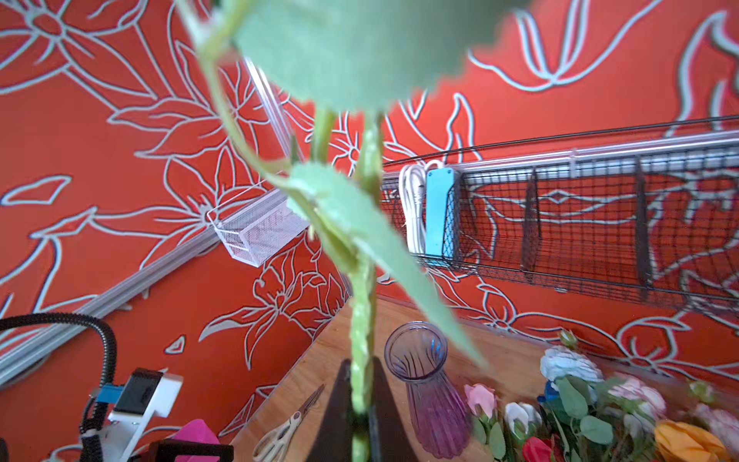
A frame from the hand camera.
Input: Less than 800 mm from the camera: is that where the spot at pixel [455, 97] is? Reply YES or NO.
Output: YES.
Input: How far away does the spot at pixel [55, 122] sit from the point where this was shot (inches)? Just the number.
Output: 17.6
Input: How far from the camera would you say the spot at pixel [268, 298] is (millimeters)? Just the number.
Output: 750
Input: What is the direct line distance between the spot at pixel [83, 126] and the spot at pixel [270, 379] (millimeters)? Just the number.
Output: 705
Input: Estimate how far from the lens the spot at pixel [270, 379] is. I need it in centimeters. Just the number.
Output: 76.1
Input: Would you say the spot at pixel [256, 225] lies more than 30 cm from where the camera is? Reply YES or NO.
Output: YES.
